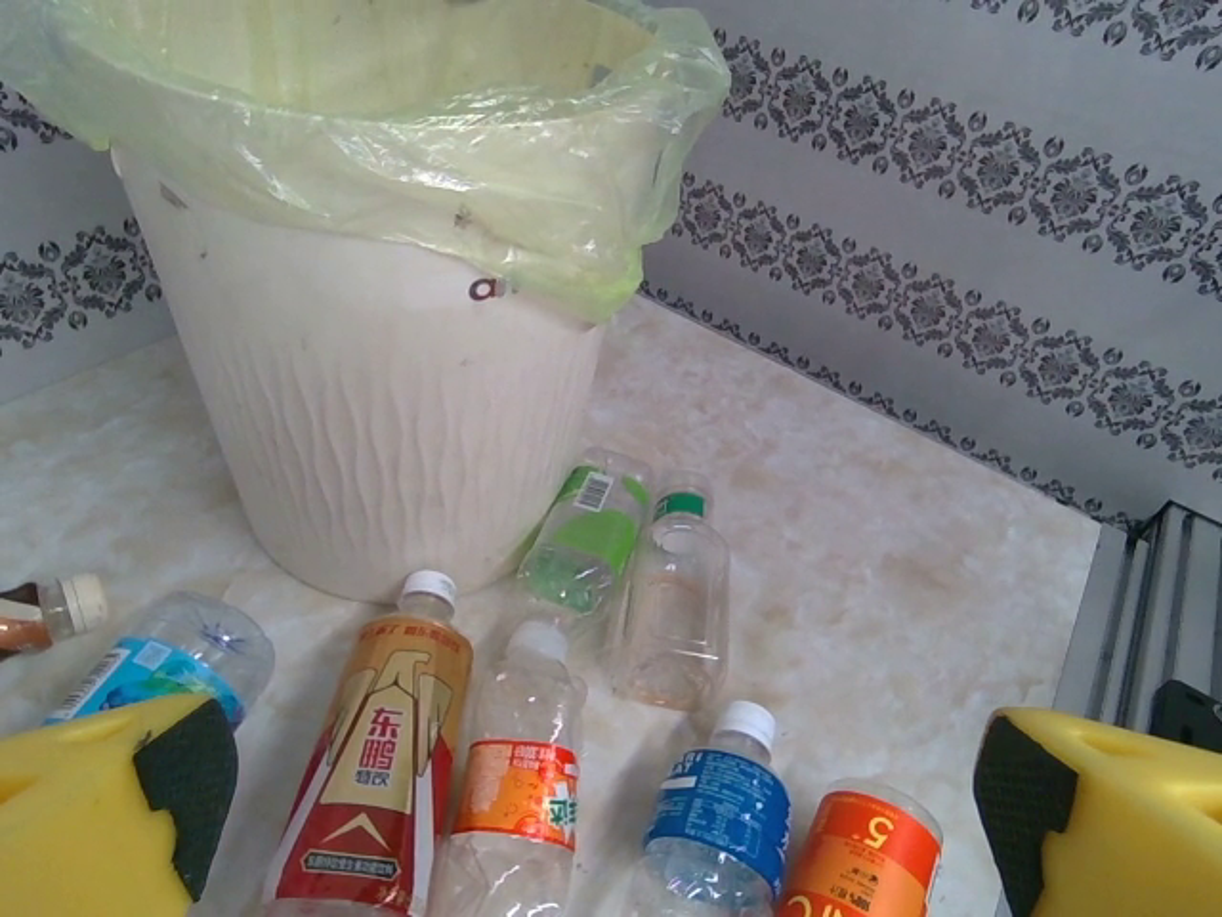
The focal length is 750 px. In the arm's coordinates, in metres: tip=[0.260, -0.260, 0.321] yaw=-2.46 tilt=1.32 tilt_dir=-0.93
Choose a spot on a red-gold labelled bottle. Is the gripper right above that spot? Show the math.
Red-gold labelled bottle: pixel (373, 767)
Where the gripper would land: below the image
Offset right in the image ~ -0.066 m
Offset up in the image ~ 0.113 m
Image right, in the arm's axes = (cos(yaw), sin(yaw)) = (cos(-2.46), sin(-2.46)) = (-0.777, -0.630)
Image up, in the arm's axes = (-sin(yaw), cos(yaw)) = (0.630, -0.777)
Move = offset right * image right + offset up * image up = -0.066 * (-0.777, -0.630) + 0.113 * (0.630, -0.777) = (0.122, -0.046) m
New position = tip + move = (0.260, -0.260) + (0.122, -0.046) = (0.382, -0.306) m
Length of the move = sqrt(0.122**2 + (-0.046)**2) = 0.130 m
Lined up (within 0.02 m)? 0.130 >= 0.02, so no
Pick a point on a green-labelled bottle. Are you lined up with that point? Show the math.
Green-labelled bottle: pixel (583, 537)
Where the gripper would land: below the image
Offset right in the image ~ 0.023 m
Offset up in the image ~ 0.263 m
Image right, in the arm's axes = (cos(yaw), sin(yaw)) = (cos(-2.46), sin(-2.46)) = (-0.777, -0.630)
Image up, in the arm's axes = (-sin(yaw), cos(yaw)) = (0.630, -0.777)
Move = offset right * image right + offset up * image up = 0.023 * (-0.777, -0.630) + 0.263 * (0.630, -0.777) = (0.148, -0.219) m
New position = tip + move = (0.260, -0.260) + (0.148, -0.219) = (0.408, -0.479) m
Length of the move = sqrt(0.148**2 + (-0.219)**2) = 0.264 m
Lined up (within 0.02 m)? 0.264 >= 0.02, so no
